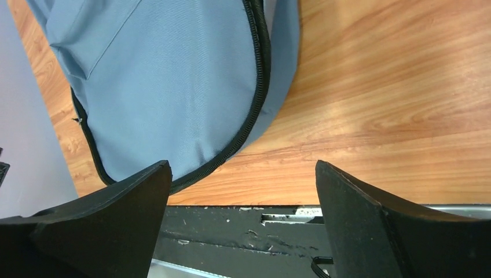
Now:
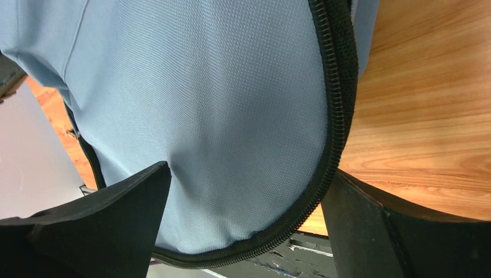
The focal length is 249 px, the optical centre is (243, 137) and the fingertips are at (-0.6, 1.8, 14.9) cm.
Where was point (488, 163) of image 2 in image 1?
[375, 123]
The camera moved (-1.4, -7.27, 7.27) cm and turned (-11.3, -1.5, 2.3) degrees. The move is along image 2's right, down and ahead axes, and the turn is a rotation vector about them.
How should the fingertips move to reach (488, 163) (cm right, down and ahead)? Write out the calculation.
In image 1: (375, 123)
Lens distortion: small
With the camera's turn undone = (375, 123) rotated by (11.3, 1.5, -2.3) degrees = (386, 66)
Disparity in x = 386 - 488 = -102 px
Pixels from centre = 386 - 243 = 143 px
Depth = (focal length * move right - pixels from centre * move ahead) / disparity = (249 * (-1.4) - 143 * 7.27) / (-102) = (-348.6 - 1039.61) / (-102) = -1388.21 / (-102) = 13.6 cm
Right of the camera = (x - centre x) * depth / focal length = (488 - 243) * 13.6 / 249 = 13.4 cm
Down from the camera = (y - centre y) * depth / focal length = (163 - 137) * 13.6 / 249 = 1.4 cm
From the fingertips = (right, down, depth) - fingertips = (13.4, 1.4, 13.6) - (-0.6, 1.8, 14.9) = (14.0, -0.4, -1.3) cm
Between the fingers? no
